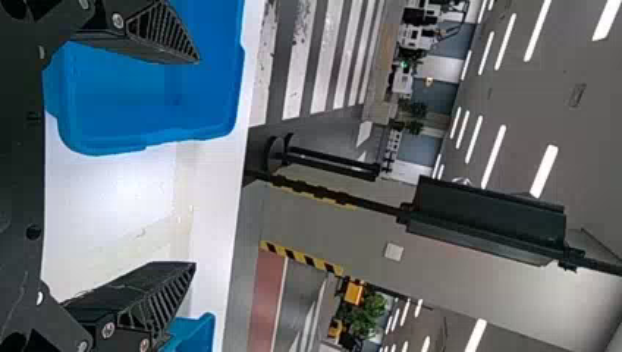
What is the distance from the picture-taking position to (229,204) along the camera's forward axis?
0.651m

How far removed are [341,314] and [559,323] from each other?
378.44 inches

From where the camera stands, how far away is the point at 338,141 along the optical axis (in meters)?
5.092

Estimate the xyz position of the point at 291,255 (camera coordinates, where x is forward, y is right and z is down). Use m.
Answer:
(2.864, -0.182, 0.733)

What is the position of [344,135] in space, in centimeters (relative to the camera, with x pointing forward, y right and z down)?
(548.2, 56.2, -67.5)

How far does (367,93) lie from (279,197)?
4.638m

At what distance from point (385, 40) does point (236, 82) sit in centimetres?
713.0

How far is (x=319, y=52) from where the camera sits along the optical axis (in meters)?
3.201

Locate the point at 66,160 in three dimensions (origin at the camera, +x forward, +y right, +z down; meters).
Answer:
(0.321, -0.250, -0.014)

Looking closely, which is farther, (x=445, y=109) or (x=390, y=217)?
(x=445, y=109)

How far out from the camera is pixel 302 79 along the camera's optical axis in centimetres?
299.4

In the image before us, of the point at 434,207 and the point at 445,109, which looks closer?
the point at 434,207

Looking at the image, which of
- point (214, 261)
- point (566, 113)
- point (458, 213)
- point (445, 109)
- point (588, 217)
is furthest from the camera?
point (445, 109)

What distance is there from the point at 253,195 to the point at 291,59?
1163 millimetres

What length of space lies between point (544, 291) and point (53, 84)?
2.903 m

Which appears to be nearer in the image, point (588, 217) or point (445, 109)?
point (588, 217)

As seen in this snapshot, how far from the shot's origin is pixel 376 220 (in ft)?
8.355

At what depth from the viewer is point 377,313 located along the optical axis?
10802 millimetres

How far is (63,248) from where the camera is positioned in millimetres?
340

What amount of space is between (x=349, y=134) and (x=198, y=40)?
5.593m

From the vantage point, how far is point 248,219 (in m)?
2.585

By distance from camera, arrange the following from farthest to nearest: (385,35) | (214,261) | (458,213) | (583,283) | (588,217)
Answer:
1. (385,35)
2. (588,217)
3. (583,283)
4. (458,213)
5. (214,261)

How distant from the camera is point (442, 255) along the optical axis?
2.439m
